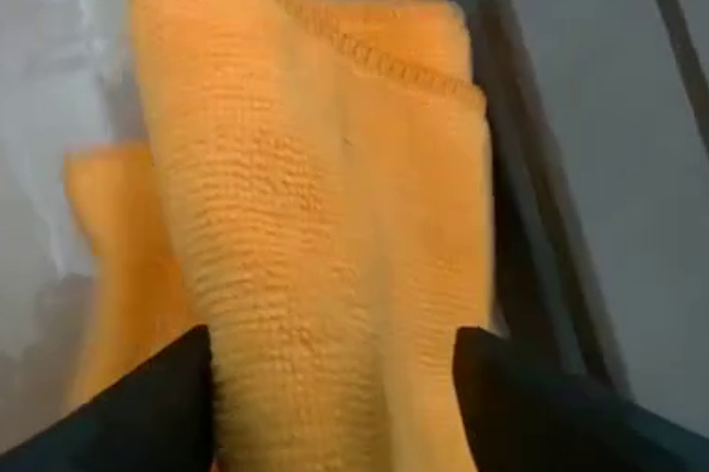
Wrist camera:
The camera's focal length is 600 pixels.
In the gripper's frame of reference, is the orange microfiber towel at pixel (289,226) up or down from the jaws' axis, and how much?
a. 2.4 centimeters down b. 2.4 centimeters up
b

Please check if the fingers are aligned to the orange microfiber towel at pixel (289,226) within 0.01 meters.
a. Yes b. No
b

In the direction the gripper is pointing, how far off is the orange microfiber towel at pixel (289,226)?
0.8 centimeters

